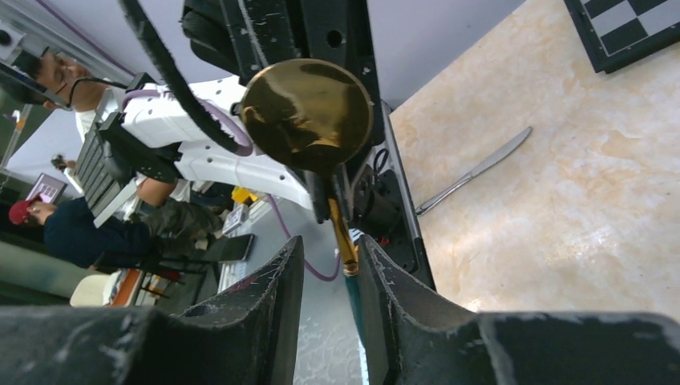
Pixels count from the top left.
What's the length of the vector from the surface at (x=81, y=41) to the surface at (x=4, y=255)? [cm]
349.5

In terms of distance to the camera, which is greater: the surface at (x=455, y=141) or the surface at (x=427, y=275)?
surface at (x=455, y=141)

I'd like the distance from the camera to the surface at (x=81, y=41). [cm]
73.0

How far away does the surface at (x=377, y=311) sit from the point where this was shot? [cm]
8.4

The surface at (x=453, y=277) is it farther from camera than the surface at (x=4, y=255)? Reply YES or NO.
NO

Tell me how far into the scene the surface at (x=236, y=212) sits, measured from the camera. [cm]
102.0

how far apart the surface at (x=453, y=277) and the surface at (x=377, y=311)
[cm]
36.8

